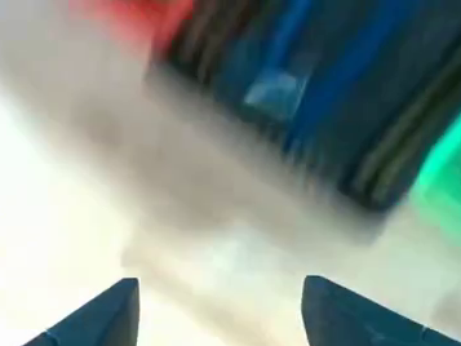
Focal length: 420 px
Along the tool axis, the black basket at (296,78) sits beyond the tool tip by 0.112 m.
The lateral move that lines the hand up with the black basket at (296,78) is 0.038 m right.
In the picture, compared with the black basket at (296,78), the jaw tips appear lower.
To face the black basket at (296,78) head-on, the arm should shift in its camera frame up.
